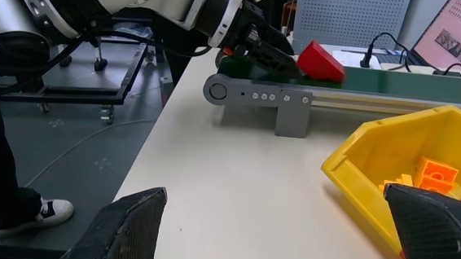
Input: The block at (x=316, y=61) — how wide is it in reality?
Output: 3.6 centimeters
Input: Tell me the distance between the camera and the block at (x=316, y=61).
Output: 39.9 centimeters
